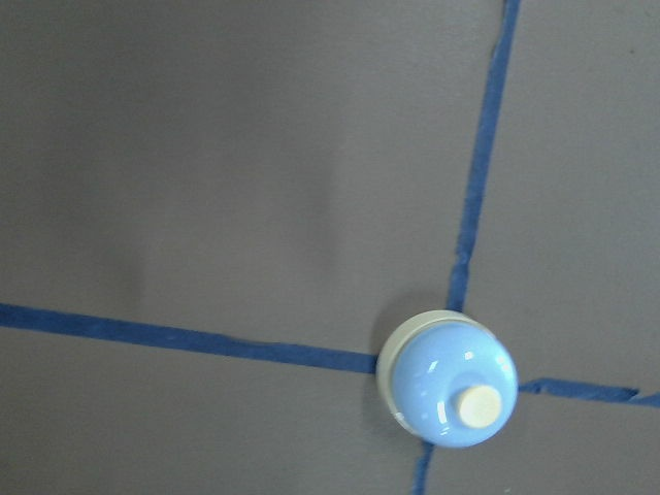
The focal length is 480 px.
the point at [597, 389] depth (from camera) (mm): 277
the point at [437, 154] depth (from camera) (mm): 248
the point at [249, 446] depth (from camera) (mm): 242
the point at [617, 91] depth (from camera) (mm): 266
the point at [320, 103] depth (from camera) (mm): 236
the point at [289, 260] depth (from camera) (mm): 236
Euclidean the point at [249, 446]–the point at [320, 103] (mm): 175
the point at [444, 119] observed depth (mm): 249
